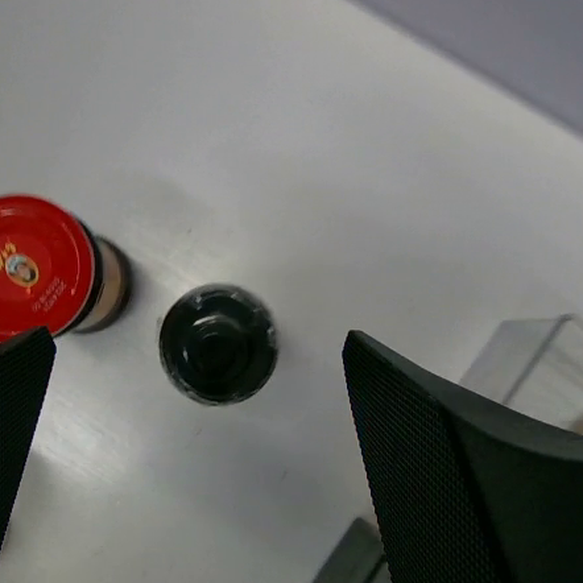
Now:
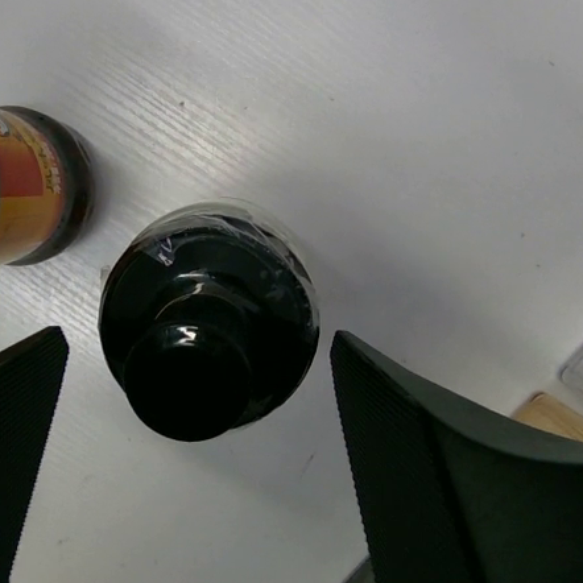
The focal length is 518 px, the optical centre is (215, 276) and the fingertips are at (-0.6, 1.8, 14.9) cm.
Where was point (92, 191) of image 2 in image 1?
[132, 287]
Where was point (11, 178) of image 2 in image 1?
[110, 271]
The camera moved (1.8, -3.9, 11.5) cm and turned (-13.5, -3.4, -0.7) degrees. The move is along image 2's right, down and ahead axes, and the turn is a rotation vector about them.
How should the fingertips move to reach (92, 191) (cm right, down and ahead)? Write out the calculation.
Match in image 1: (132, 287)
Lens distortion: small
Corrected for the turn = (132, 287) rotated by (13.5, 3.4, 0.7) degrees = (162, 163)
Shift in x = 162 - 92 = 70 px
Pixels from centre = 162 - 215 = -53 px
Depth = (focal length * move right - pixels from centre * move ahead) / shift = (518 * 1.8 - (-53) * 11.5) / 70 = (932.4 - (-609.5)) / 70 = 1541.9 / 70 = 22.0 cm
Right of the camera = (x - centre x) * depth / focal length = (92 - 215) * 22.0 / 518 = -5.2 cm
Down from the camera = (y - centre y) * depth / focal length = (191 - 276) * 22.0 / 518 = -3.6 cm
Offset = (right, down, depth) - fingertips = (-5.2, -3.6, 22.0) - (-0.6, 1.8, 14.9) = (-4.6, -5.4, 7.1) cm
Between the fingers? no
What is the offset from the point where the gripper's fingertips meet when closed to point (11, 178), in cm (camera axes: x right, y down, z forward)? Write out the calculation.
Match in image 1: (110, 271)
Lens distortion: small
Corrected for the turn = (110, 271) rotated by (13.5, 3.4, 0.7) degrees = (140, 146)
Shift in x = 140 - 11 = 129 px
Pixels from centre = 140 - 215 = -75 px
Depth = (focal length * move right - pixels from centre * move ahead) / shift = (518 * 1.8 - (-75) * 11.5) / 129 = (932.4 - (-862.5)) / 129 = 1794.9 / 129 = 13.9 cm
Right of the camera = (x - centre x) * depth / focal length = (11 - 215) * 13.9 / 518 = -5.5 cm
Down from the camera = (y - centre y) * depth / focal length = (178 - 276) * 13.9 / 518 = -2.6 cm
Offset = (right, down, depth) - fingertips = (-5.5, -2.6, 13.9) - (-0.6, 1.8, 14.9) = (-4.9, -4.4, -1.0) cm
Between the fingers? no
